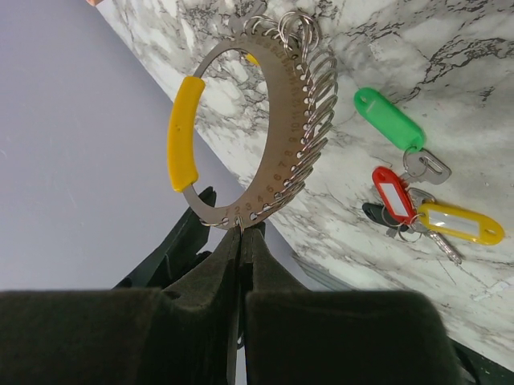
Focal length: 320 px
To crop away whatever lies beyond the green-tagged key at column 375, row 108, on the side opposite the yellow tag at column 471, row 226, which edge of the image would you trim, right or left?

Left

Seen from the camera, in which direction would pushing the yellow tag at column 471, row 226 sideways first bring it nearer to the red-tagged key at column 388, row 182: right or left?

Left

Reading the picture as a north-up map, is the red-tagged key at column 388, row 182 further south than the green-tagged key at column 375, row 108?

Yes

